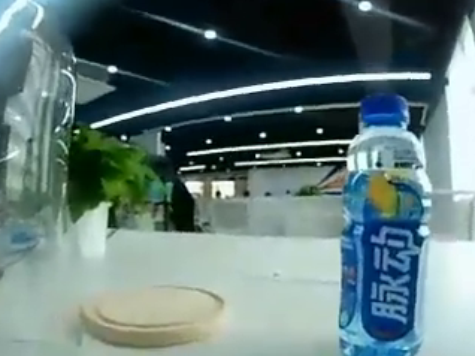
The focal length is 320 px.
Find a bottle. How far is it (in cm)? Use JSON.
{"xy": [383, 240], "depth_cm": 21.1}
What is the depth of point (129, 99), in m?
4.098
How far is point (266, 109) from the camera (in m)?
4.865
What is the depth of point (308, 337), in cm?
27.8
